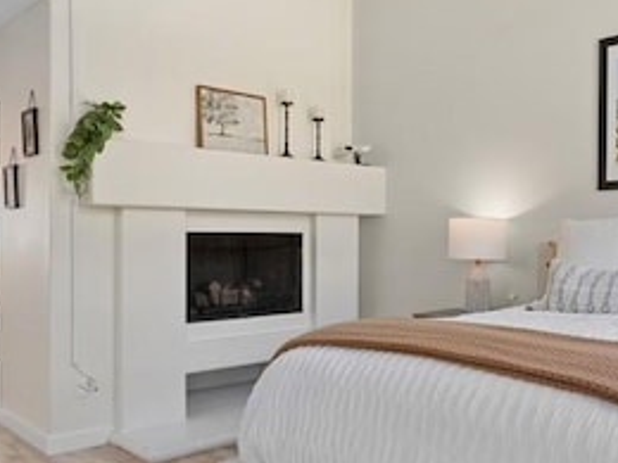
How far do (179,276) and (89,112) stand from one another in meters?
0.99

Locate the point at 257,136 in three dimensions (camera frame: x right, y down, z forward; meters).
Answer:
(-0.31, -0.61, 4.61)

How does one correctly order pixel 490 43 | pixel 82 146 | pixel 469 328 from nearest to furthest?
pixel 469 328 → pixel 82 146 → pixel 490 43

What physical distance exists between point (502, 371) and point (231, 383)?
3524 mm

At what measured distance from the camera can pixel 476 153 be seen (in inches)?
173

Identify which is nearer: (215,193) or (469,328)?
(469,328)

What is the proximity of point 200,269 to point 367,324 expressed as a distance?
2.08 meters

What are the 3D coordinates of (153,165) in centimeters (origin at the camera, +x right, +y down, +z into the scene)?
(-81, -35, 385)

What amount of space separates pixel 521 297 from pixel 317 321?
1.38m

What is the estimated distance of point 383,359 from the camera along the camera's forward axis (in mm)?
2073

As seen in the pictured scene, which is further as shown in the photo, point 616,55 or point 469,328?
point 616,55

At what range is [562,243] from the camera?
11.5ft

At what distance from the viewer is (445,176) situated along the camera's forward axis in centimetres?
457

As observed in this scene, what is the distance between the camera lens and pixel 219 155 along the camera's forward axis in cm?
410

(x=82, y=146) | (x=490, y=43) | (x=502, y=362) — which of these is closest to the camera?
(x=502, y=362)

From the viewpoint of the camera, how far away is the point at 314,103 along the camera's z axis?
4.99m

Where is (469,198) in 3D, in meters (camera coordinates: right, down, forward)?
(1.03, -0.21, 4.42)

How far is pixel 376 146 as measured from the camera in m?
5.03

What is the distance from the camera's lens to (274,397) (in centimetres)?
234

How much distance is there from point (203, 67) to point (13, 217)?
4.58ft

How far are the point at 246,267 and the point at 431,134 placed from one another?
1500 mm

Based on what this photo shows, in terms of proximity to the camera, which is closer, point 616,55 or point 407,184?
point 616,55

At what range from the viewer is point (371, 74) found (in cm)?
508
